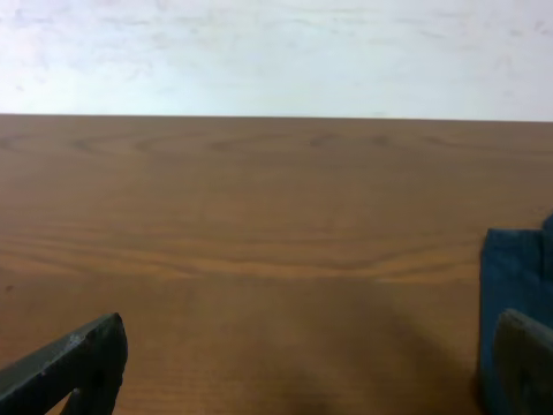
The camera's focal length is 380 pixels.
1. Of the surface at [258, 23] and the surface at [206, 268], which one is farther from the camera?
the surface at [258, 23]
2. How long would a straight line from the surface at [484, 160] to the surface at [206, 268] be?
The distance is about 367 mm.
3. How far away does the surface at [413, 273] sit from the point where this was shot?
The depth is 307 mm.
4. For this image, determine the depth of the surface at [438, 265].
That's 313 mm.
5. The surface at [484, 160] is less than 600 mm from camera, true?
yes
